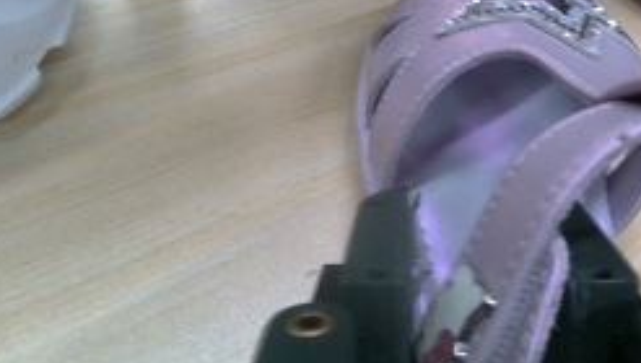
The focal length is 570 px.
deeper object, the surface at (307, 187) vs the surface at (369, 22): the surface at (369, 22)
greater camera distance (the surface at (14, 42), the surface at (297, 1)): the surface at (297, 1)
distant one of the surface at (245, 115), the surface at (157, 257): the surface at (245, 115)
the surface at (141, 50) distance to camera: 16.4 cm
